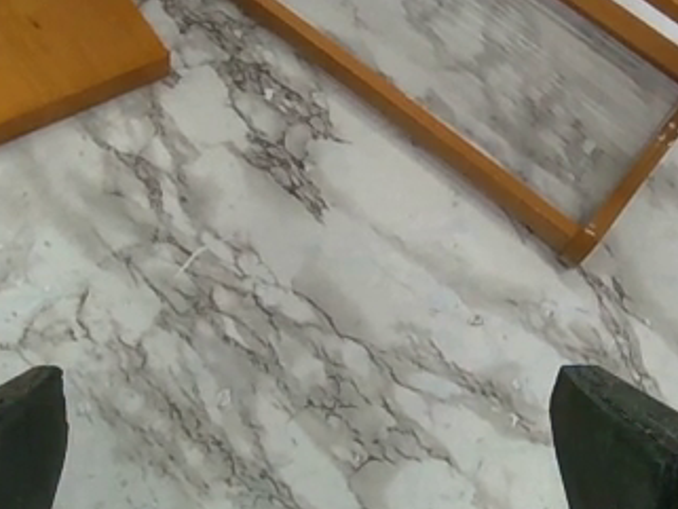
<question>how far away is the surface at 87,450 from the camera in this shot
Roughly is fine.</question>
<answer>The camera is 39cm from the surface at 87,450.</answer>
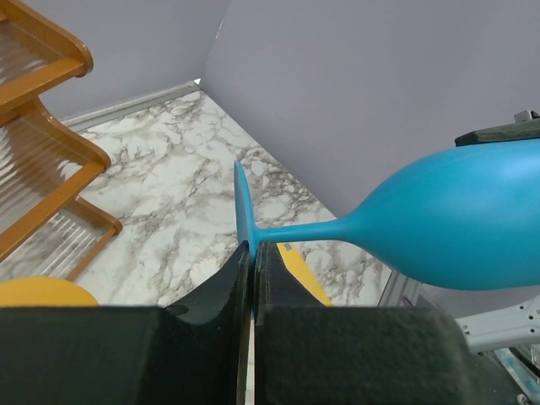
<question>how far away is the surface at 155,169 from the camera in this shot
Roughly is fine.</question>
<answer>The camera is 68cm from the surface at 155,169.</answer>
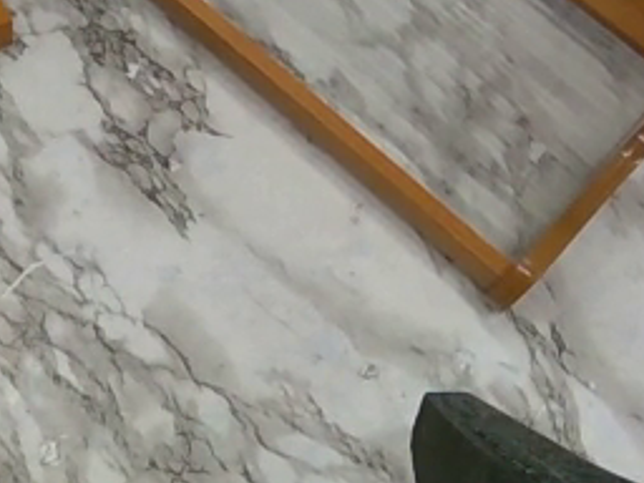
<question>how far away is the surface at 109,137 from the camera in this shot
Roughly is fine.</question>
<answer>The camera is 46cm from the surface at 109,137.</answer>
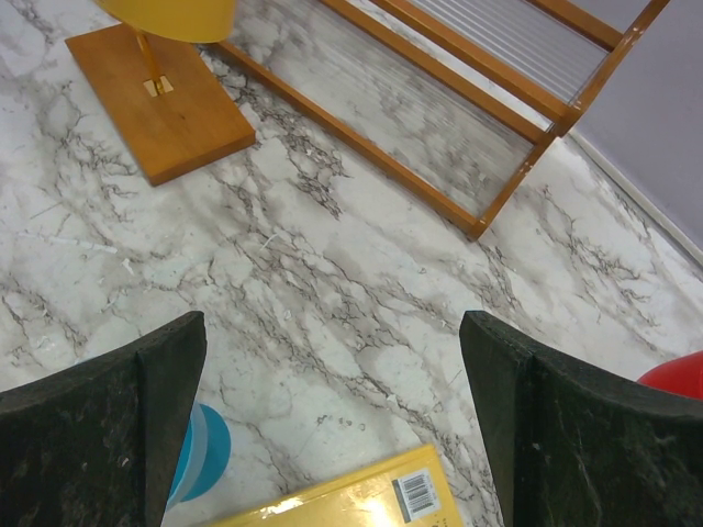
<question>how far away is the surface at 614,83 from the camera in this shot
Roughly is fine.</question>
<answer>The camera is 52cm from the surface at 614,83.</answer>
